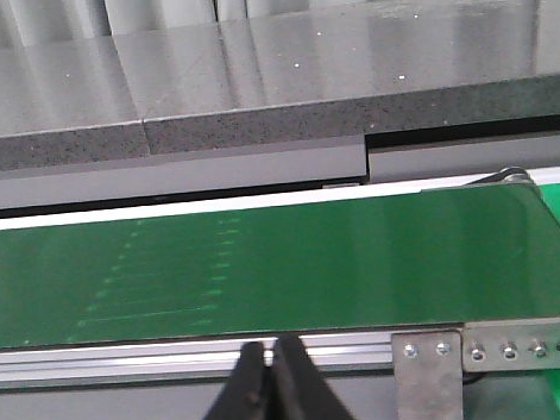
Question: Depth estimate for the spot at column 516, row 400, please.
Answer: From the lens, the spot at column 516, row 400 is about 33.7cm away.

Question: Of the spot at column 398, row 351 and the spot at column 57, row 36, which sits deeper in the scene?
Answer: Ranking the spot at column 398, row 351 and the spot at column 57, row 36 by depth, the farther comes out as the spot at column 57, row 36.

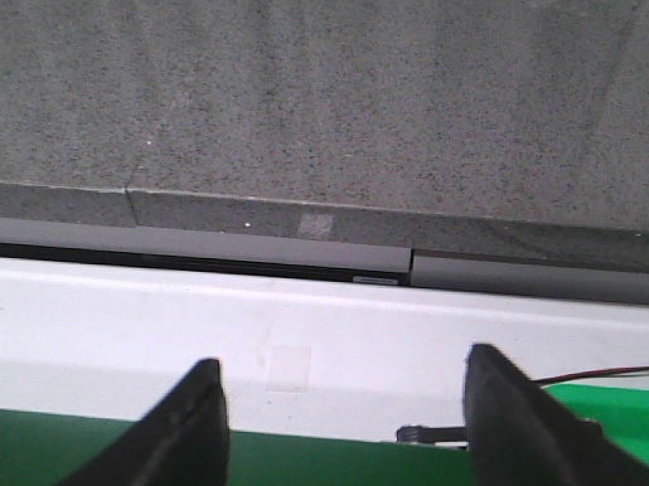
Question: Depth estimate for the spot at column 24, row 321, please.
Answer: From the lens, the spot at column 24, row 321 is about 51.4cm away.

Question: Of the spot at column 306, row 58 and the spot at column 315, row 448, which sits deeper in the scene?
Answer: Ranking the spot at column 306, row 58 and the spot at column 315, row 448 by depth, the farther comes out as the spot at column 306, row 58.

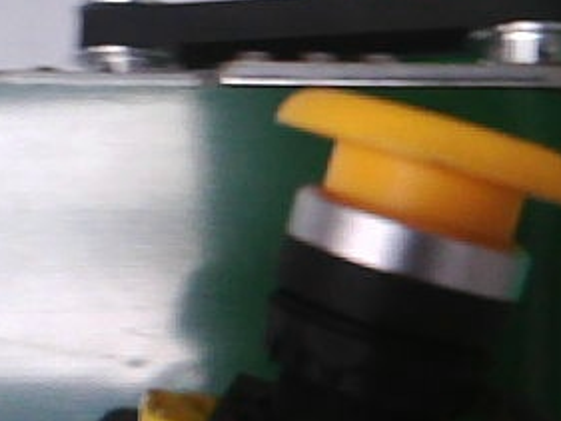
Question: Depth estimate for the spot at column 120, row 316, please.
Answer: From the lens, the spot at column 120, row 316 is about 19.2cm away.

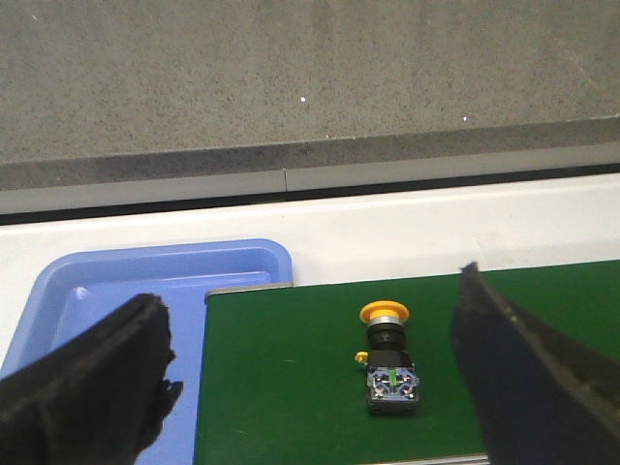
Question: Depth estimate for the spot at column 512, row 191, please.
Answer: From the lens, the spot at column 512, row 191 is about 59.5cm away.

